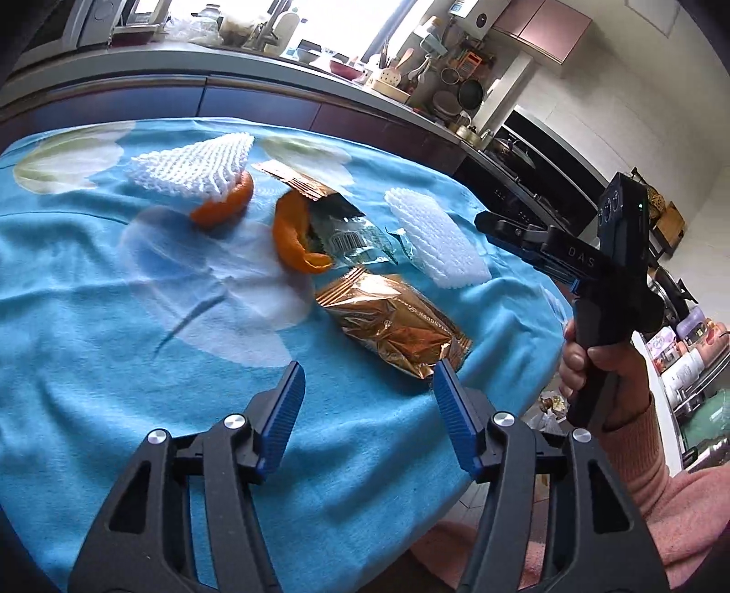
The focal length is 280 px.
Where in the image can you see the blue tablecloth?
[114, 329]

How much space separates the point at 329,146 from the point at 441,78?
181.5 centimetres

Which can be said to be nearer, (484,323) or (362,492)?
(362,492)

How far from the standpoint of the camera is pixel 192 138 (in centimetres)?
22.5

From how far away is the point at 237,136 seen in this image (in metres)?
0.21

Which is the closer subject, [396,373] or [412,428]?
[412,428]

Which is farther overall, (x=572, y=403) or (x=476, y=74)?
(x=476, y=74)

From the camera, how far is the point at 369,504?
10.5 centimetres

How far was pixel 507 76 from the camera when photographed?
1366 millimetres

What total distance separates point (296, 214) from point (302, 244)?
28 mm

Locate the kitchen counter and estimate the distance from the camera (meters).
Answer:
[283, 68], 0.462 meters

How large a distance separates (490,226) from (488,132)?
188.2 centimetres

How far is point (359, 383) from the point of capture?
0.16 metres

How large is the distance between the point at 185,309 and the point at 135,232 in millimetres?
75

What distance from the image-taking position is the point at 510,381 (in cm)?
22.3

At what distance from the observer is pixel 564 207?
1.39 m

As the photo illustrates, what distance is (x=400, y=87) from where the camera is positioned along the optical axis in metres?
1.32

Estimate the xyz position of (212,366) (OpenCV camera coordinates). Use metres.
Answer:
(-0.075, 0.035, 0.117)

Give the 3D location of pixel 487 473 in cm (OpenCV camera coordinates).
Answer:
(3.3, 5.0, 6.2)
